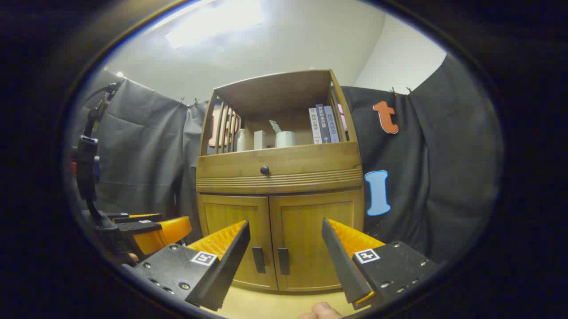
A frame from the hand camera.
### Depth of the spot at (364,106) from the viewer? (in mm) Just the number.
880

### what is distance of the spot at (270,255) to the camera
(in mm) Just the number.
349

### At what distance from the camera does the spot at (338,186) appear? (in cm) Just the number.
34.2

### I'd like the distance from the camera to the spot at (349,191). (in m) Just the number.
0.342

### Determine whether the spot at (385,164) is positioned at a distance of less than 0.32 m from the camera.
no

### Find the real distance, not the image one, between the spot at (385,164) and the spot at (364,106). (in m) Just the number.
0.518

